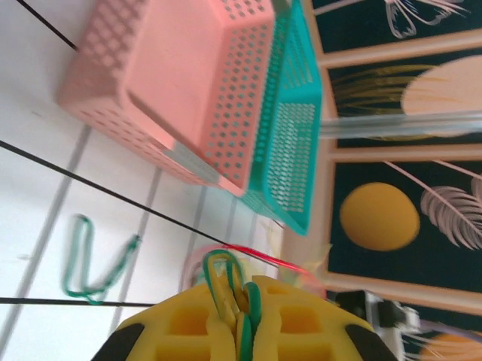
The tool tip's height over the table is 19.7 cm.
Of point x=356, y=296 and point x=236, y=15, point x=356, y=296 is higher.
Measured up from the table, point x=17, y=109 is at 0.0 cm.
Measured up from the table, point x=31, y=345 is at 0.0 cm.
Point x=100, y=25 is 2.7 cm above the table.
